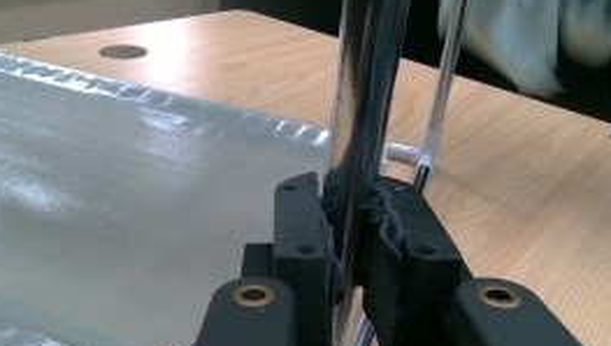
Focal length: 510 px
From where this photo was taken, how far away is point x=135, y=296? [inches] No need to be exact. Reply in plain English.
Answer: Point x=135, y=296 has a depth from the camera of 9 in.
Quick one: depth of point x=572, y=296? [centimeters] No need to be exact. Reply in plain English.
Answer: Seen from the camera, point x=572, y=296 lies at a depth of 26 cm.
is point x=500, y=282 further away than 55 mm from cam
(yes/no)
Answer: yes
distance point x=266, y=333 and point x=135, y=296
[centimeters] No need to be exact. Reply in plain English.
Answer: The Euclidean distance from point x=266, y=333 to point x=135, y=296 measures 18 cm.
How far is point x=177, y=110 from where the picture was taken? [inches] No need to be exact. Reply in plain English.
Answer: Relative to the camera, point x=177, y=110 sits at a depth of 16 in.
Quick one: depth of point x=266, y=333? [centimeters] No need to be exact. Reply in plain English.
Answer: The range from the camera to point x=266, y=333 is 6 cm.
